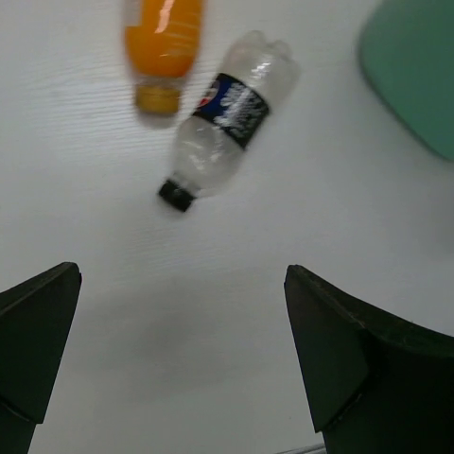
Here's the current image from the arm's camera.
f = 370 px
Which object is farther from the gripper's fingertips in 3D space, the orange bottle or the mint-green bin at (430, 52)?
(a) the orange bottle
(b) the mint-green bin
b
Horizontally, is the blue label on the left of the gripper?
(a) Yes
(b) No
b
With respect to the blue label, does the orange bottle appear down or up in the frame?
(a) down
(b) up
b
